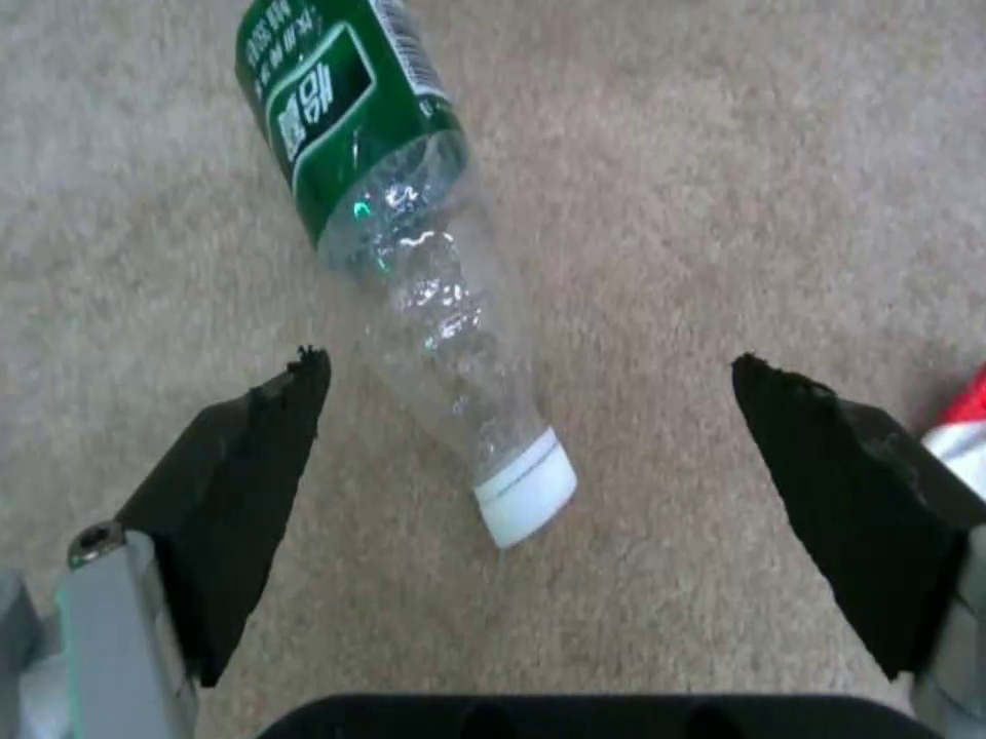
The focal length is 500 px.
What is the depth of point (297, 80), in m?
0.144
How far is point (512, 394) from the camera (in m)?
0.162
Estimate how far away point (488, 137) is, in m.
0.223
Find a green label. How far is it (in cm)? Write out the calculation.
Position in the image: (340, 83)
Opposite edges: (264, 133), (428, 58)
Span in the image = √((428 - 264)² + (133 - 58)²) = 180 px
Real span ≈ 5.3 cm
Depth = focal length × real span / span in the image = 500 × 5.3 / 180 = 14.7 cm
